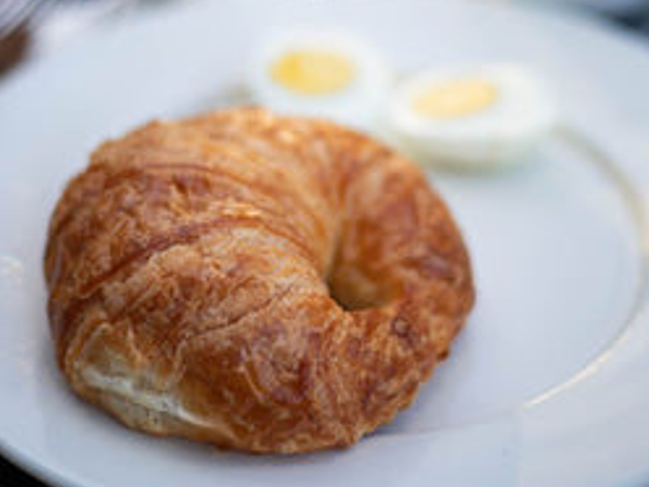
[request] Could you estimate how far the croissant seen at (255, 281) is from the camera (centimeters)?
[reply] Approximately 51.2 cm
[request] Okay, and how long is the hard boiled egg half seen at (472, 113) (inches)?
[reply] Approximately 2.0 in
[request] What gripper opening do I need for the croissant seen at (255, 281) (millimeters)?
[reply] Approximately 110 mm
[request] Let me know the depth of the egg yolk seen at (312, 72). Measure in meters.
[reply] Approximately 0.641 m
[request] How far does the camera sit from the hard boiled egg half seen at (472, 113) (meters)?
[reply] Approximately 0.619 m
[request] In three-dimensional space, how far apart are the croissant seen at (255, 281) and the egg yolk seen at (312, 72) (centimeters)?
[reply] Approximately 14.0 cm
